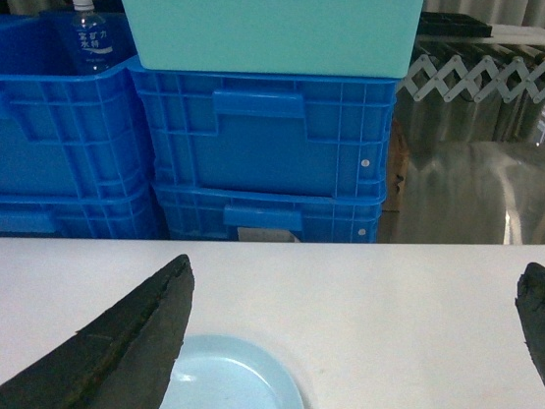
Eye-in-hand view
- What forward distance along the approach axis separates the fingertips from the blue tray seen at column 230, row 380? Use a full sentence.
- The blue tray seen at column 230, row 380 lies ahead of the gripper tips, along the gripper axis, by 13.2 centimeters.
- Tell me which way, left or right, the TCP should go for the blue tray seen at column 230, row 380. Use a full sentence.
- Compared with the jaws, the blue tray seen at column 230, row 380 is off to the left.
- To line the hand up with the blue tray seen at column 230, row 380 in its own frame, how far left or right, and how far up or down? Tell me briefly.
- It's 9.1 centimeters to the left and 25.1 centimeters down.
